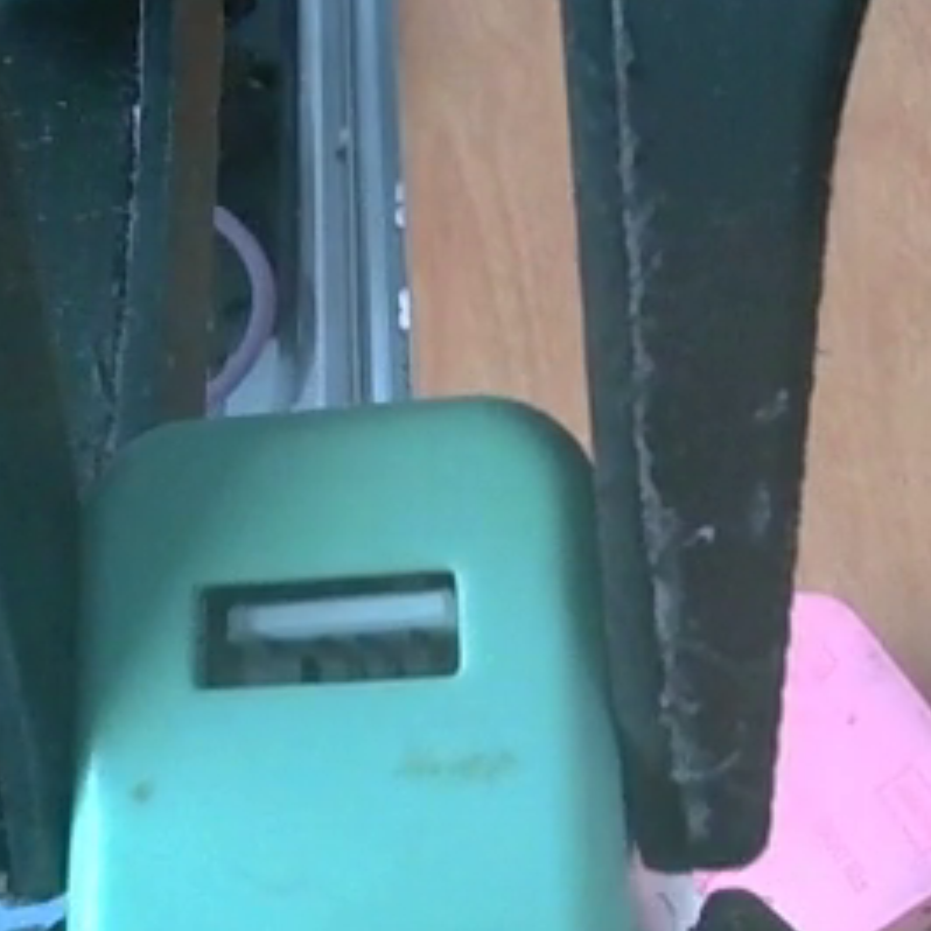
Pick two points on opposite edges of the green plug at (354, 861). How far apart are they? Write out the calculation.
Real size: about 2.5 cm
Opposite edges: (71, 861), (628, 861)
Apparent size = 628 - 71 = 557 px
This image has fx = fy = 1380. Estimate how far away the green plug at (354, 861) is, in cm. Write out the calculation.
Depth = focal length * real size / apparent size = 1380 * 2.5 / 557 = 6.2 cm
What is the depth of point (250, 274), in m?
0.460
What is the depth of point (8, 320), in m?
0.063
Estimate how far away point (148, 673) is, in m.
0.064
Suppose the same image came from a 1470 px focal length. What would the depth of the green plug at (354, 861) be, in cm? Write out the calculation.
Depth = focal length * real size / apparent size = 1470 * 2.5 / 557 = 6.6 cm
